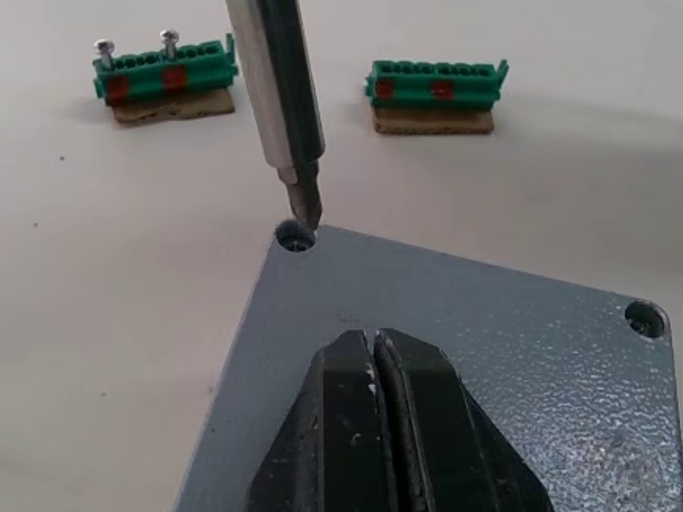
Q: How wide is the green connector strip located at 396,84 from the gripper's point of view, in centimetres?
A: 1.4cm
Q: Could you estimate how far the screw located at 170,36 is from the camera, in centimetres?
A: 19.4cm
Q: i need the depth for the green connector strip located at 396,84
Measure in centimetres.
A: 20.2cm
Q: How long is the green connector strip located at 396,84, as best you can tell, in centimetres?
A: 4.4cm
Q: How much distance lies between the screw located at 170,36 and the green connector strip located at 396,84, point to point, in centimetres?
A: 7.4cm
